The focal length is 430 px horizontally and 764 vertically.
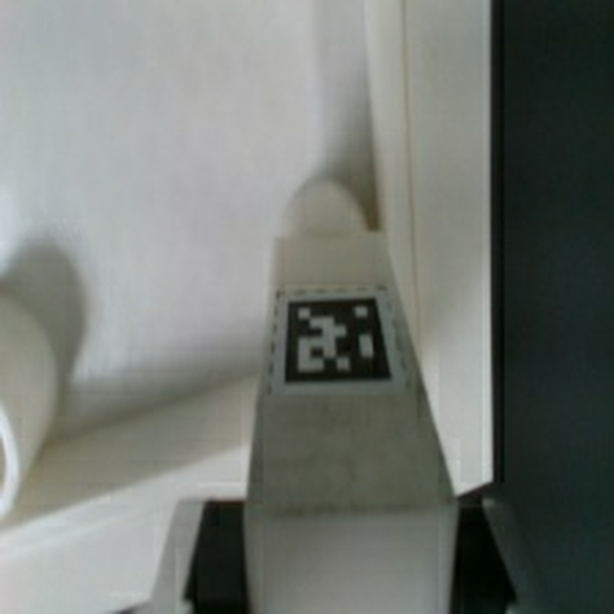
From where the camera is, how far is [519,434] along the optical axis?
16.6 cm

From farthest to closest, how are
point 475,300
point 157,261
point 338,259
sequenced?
point 157,261, point 475,300, point 338,259

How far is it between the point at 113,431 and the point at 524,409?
15.0 cm

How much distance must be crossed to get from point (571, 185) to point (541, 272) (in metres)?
0.019

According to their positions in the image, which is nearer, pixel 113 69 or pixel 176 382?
pixel 113 69

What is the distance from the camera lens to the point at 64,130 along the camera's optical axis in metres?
0.134

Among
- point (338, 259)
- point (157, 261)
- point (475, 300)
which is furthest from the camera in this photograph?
point (157, 261)

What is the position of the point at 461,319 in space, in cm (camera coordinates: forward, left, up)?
(12.4, -4.3, -0.3)

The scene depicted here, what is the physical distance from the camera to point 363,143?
0.136 metres

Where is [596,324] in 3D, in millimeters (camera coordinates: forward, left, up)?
(156, -102, -5)

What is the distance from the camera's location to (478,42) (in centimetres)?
10.6

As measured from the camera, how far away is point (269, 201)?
0.140m

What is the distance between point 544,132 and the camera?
5.47 inches

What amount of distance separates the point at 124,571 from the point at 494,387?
13.5 centimetres

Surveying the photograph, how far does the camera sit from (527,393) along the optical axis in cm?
16.2

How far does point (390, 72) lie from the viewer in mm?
108

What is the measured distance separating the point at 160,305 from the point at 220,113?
0.141 ft

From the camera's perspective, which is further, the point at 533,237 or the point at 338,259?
the point at 533,237

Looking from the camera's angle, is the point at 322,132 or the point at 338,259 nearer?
the point at 338,259

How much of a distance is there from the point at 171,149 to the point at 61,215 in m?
0.039

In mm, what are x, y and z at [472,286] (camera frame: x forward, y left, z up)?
(122, -45, 3)

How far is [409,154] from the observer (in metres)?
0.113
